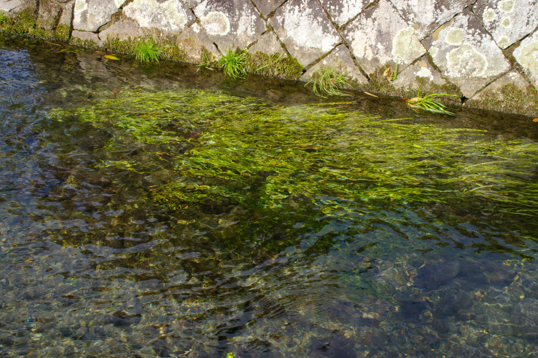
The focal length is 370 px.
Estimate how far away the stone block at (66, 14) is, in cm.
519.9
